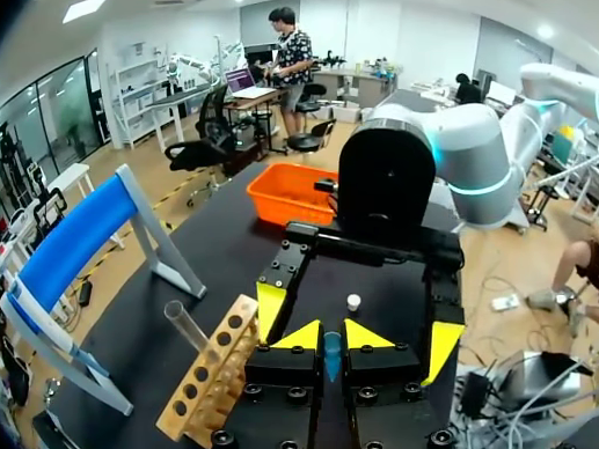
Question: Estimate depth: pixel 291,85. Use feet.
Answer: 7.3

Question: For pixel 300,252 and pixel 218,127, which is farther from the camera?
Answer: pixel 218,127

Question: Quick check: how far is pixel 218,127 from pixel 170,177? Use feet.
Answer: 3.8

